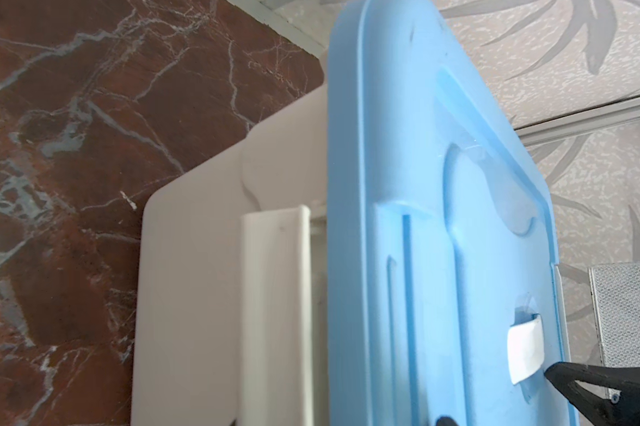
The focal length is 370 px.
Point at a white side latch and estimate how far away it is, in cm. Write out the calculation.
Pixel: (276, 327)
Opposite edges: (239, 381), (314, 381)
Span in pixels = 314 - 239 = 75 px
True span: about 1.7 cm
Depth = focal length * true span / span in pixels = 370 * 1.7 / 75 = 8.4 cm
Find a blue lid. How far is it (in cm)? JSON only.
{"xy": [418, 188], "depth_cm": 9.8}
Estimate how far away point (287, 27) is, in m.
0.365
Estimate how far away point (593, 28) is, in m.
0.462
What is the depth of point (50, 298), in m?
0.176
